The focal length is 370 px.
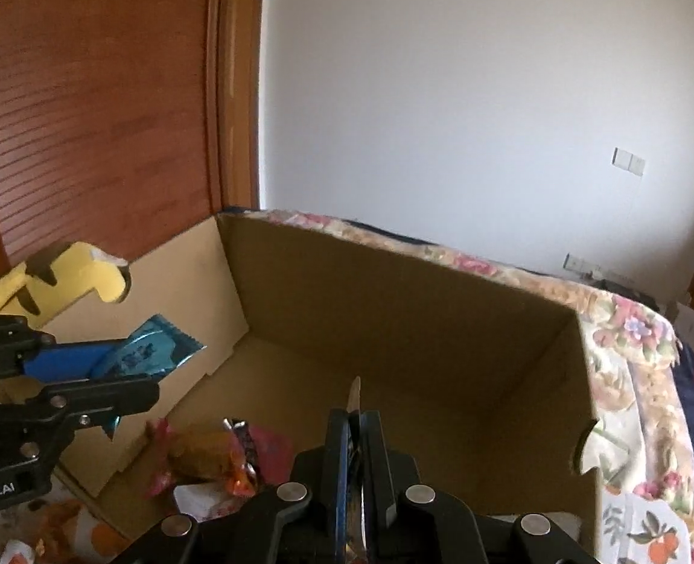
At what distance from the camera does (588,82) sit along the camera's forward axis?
1.24 m

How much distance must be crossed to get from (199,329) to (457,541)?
0.29m

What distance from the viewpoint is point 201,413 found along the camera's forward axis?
0.902 ft

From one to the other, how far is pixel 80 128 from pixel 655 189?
2.15m

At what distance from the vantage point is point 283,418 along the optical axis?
28.0 cm

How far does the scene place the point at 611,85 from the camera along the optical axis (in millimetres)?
1192

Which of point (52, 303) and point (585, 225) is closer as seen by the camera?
point (52, 303)

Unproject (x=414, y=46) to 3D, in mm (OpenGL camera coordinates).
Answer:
(312, 1142, -1505)

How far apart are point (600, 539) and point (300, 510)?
11.7 centimetres

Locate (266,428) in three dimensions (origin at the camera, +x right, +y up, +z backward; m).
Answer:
(-0.064, -0.113, -0.269)

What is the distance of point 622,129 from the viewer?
4.140ft

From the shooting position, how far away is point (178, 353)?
15.6cm

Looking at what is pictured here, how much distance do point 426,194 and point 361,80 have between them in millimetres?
683

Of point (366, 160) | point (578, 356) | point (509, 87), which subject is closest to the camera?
point (578, 356)

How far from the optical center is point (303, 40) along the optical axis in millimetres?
1686

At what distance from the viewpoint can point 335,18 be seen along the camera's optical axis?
5.130ft

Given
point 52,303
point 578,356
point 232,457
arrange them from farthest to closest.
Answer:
point 52,303, point 232,457, point 578,356

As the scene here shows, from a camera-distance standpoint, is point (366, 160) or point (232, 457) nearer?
point (232, 457)

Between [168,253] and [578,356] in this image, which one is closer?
[578,356]

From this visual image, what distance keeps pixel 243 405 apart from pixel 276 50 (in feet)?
6.76

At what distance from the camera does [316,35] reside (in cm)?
164.5

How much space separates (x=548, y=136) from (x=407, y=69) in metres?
0.73

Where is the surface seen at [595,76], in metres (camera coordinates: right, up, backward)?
(1.102, 0.972, -1.209)
